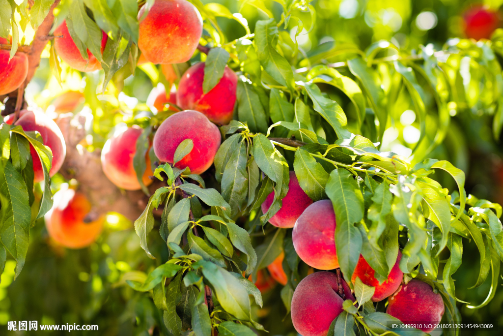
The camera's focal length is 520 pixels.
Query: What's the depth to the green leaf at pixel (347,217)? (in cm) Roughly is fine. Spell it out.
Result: forty-eight centimetres
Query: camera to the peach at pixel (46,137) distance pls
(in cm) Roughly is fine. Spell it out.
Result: sixty centimetres
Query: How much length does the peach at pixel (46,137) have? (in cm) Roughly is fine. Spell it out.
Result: eight centimetres
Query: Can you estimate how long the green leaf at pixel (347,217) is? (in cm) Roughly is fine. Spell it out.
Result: ten centimetres
